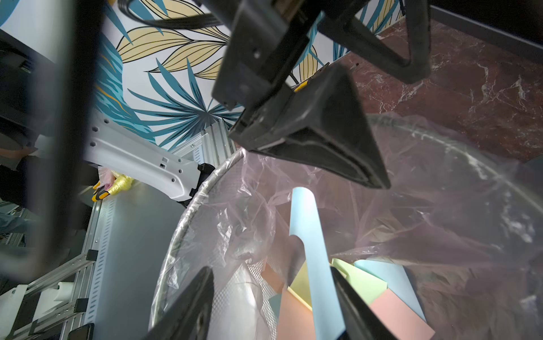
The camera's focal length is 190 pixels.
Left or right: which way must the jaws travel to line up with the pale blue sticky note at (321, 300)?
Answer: Right
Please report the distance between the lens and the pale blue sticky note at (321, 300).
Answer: 0.083 m
